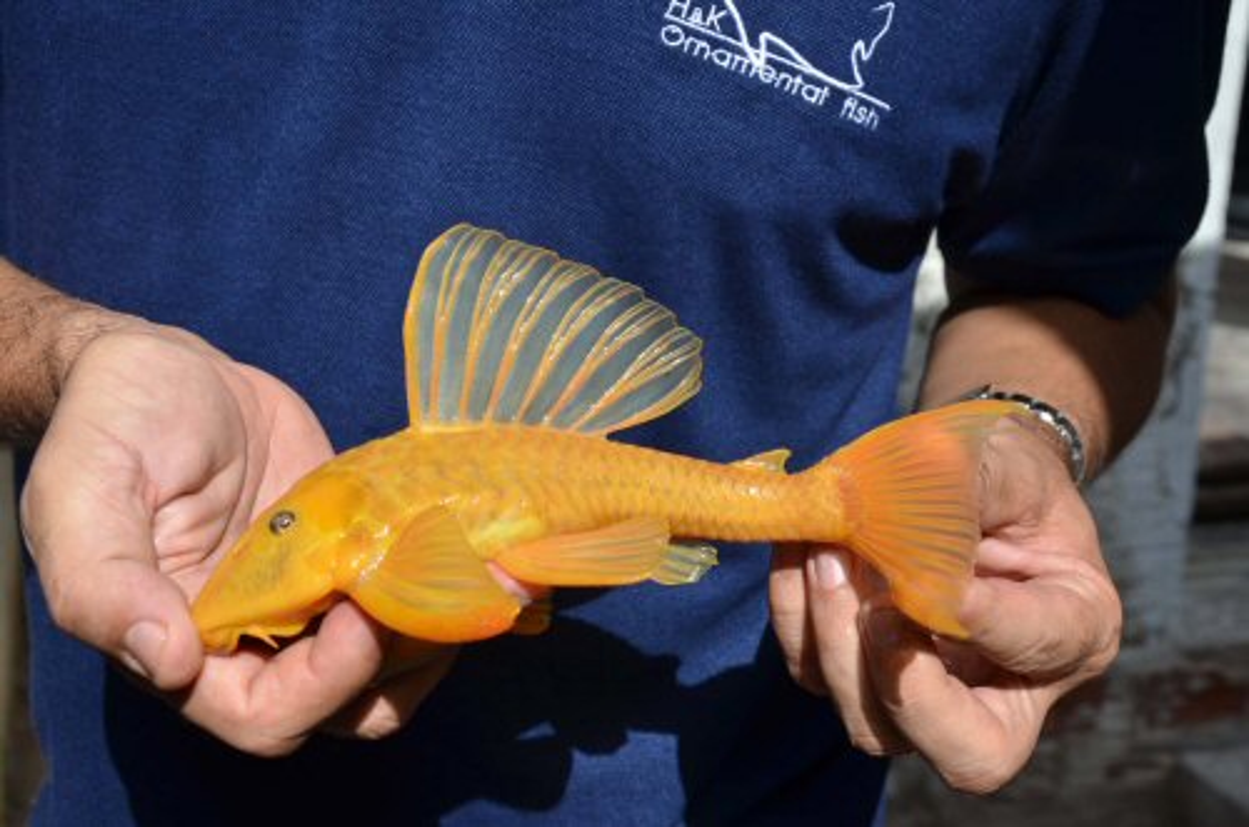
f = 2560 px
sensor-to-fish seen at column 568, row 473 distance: 749 millimetres.
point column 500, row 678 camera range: 864 millimetres.
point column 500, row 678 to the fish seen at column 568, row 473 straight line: 138 millimetres.
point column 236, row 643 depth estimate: 722 millimetres.
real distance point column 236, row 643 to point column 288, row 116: 190 millimetres.
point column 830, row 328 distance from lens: 892 millimetres.
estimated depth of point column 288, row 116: 824 millimetres.
